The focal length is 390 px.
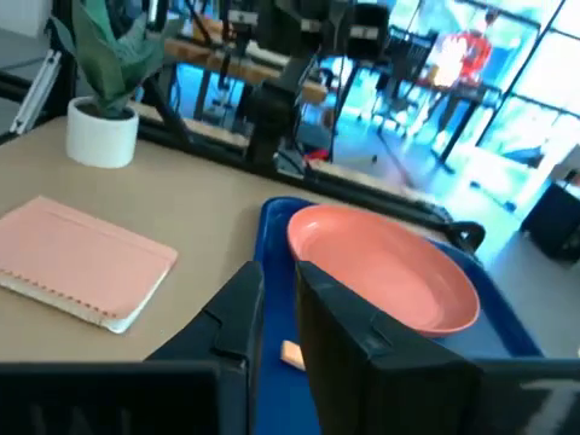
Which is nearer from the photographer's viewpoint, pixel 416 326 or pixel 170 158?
pixel 416 326

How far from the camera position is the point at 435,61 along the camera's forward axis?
12.767 ft

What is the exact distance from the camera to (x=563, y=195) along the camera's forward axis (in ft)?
10.36

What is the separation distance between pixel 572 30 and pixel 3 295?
16.501ft

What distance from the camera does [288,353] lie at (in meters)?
0.35

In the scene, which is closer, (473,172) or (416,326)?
(416,326)

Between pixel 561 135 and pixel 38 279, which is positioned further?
pixel 561 135

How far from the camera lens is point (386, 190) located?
811mm

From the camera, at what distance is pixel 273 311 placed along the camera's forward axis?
40.4 centimetres

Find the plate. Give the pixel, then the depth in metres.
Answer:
(384, 272), 0.542 metres

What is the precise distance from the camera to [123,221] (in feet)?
1.46

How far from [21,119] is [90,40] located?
8.30 inches

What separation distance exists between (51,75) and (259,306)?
67.1 cm

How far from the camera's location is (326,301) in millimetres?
79

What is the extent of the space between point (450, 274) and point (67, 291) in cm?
46.9

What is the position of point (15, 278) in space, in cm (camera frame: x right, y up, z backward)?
(-23.8, -5.3, -31.6)

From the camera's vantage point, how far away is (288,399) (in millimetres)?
321

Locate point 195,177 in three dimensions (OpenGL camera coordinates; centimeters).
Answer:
(-14.9, 6.3, -60.2)
